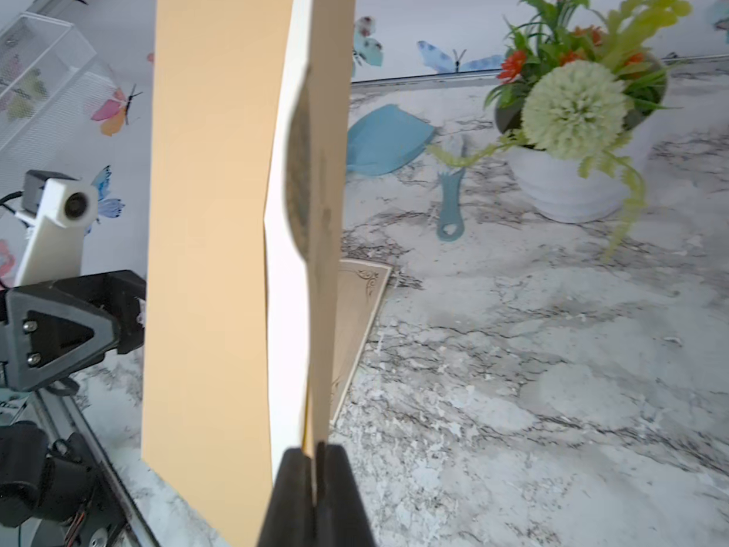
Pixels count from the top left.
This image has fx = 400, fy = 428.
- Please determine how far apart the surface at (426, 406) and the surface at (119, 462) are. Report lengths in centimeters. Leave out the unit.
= 42.7
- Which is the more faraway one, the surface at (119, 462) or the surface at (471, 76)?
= surface at (471, 76)
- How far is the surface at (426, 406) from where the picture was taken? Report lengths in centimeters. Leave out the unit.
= 40.5
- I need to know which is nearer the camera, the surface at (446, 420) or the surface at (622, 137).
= surface at (622, 137)
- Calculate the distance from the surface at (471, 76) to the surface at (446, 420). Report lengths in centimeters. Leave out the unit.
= 49.3
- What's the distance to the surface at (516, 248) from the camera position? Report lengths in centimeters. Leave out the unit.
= 45.5
